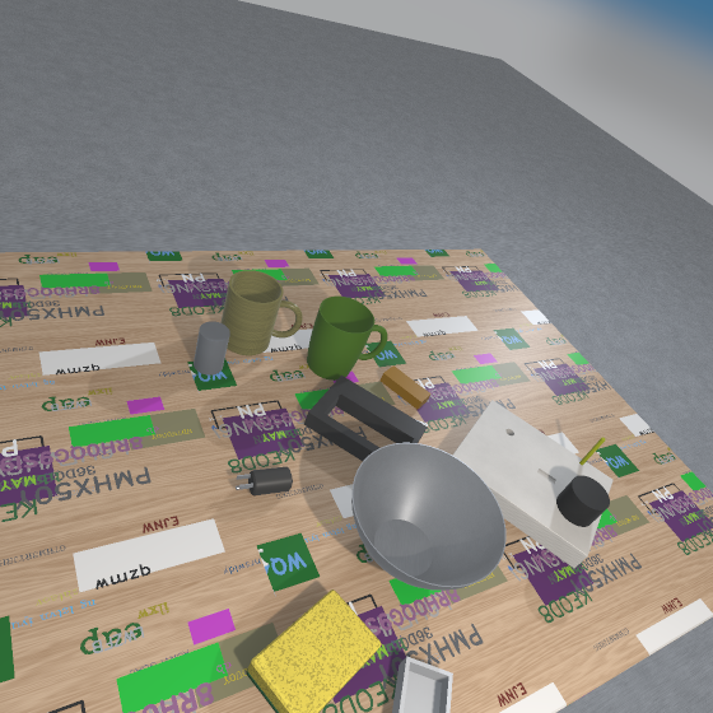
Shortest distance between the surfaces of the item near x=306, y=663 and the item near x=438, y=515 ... 5 cm
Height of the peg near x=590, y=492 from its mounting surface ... 4 cm
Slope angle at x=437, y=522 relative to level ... 51 deg
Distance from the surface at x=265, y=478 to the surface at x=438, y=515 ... 21 cm
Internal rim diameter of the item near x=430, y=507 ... 17 cm
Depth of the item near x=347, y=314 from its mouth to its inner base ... 10 cm
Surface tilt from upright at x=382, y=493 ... 36 deg
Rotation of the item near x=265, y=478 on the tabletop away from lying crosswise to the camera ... 20 deg
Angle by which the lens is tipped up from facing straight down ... 51 deg
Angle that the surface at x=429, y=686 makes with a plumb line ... 89 deg
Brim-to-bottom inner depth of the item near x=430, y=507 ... 8 cm
